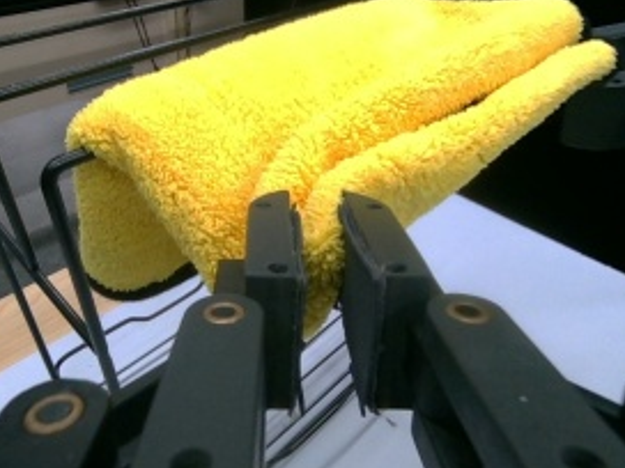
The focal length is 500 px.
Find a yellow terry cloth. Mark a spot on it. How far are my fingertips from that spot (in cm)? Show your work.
Where the fingertips would meet: at (305, 239), depth ~ 11.4 cm
Yellow terry cloth: at (368, 99), depth ~ 12.9 cm
Ahead = object depth - fingertip depth = 12.9 - 11.4 = 1.5 cm
Right of the fingertips ~ 1.8 cm
Down from the fingertips ~ -3.5 cm
Straight-line distance = sqrt(ahead**2 + right**2 + down**2) = sqrt(1.5**2 + 1.8**2 + (-3.5)**2) = 4.2 cm
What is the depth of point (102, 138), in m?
0.107
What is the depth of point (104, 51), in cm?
144.1
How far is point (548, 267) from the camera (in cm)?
48.8
